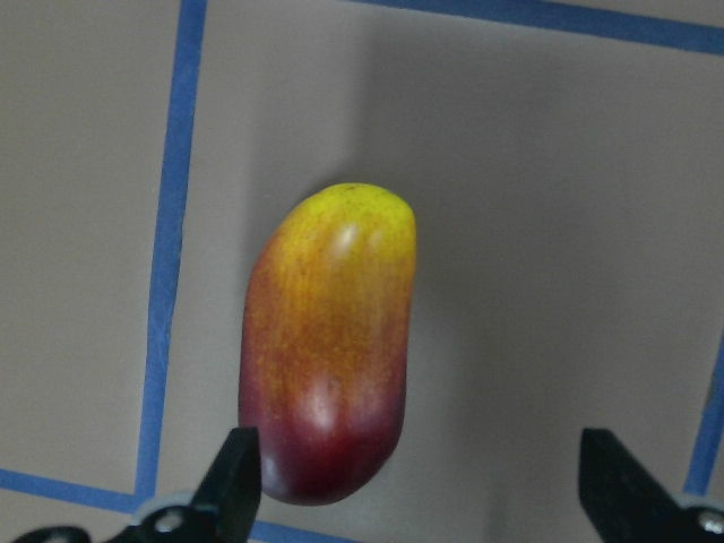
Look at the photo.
From this vantage point, how far off is the smooth red-to-yellow oval mango at [329, 352], in inches?
6.7 inches
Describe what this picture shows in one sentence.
A mango that shades from yellow to deep red lies on a pale surface marked with blue lines, with the dark tips of a gripper at the bottom edge.
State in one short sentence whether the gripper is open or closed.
The gripper is open.
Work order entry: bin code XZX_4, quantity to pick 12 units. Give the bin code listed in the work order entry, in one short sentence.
The bin code is XZX_4.
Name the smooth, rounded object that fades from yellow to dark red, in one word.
Mango
Please report the distance between the lens and the point at [243, 444]. Use inches.
5.4 inches
